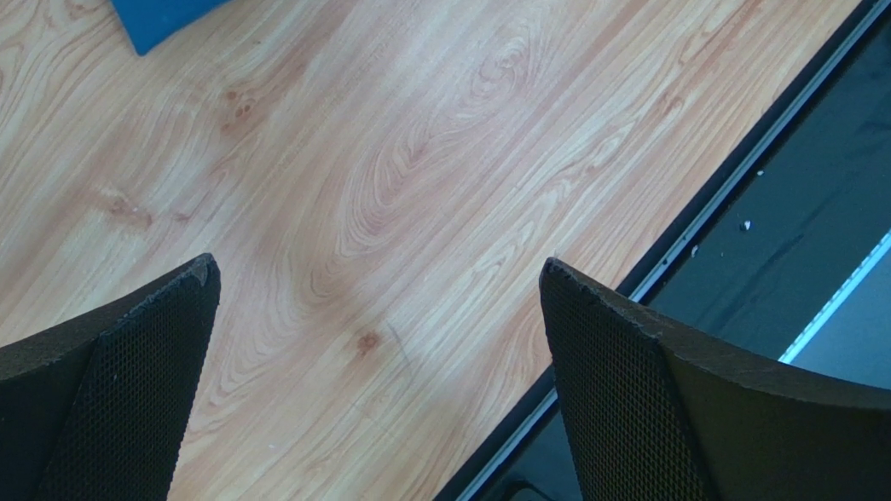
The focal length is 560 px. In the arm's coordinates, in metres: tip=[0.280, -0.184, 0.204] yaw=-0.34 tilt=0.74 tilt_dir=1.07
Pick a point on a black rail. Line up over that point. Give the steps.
Black rail: at (801, 221)
Going straight down, the gripper lands at: (334, 185)
Offset right in the image ≈ 0.340 m
Offset up in the image ≈ -0.030 m
Image right, in the arm's axes = (cos(yaw), sin(yaw)) = (cos(-0.34), sin(-0.34)) = (0.943, -0.333)
Image up, in the arm's axes = (-sin(yaw), cos(yaw)) = (0.333, 0.943)
Move = offset right × image right + offset up × image up = 0.340 × (0.943, -0.333) + (-0.030) × (0.333, 0.943) = (0.311, -0.142) m
Goal = tip + move = (0.280, -0.184) + (0.311, -0.142) = (0.591, -0.326) m
Distance to move = √(0.311² + (-0.142)²) = 0.342 m
Lined up before moving (within 0.02 m)? 0.342 ≥ 0.02, so no
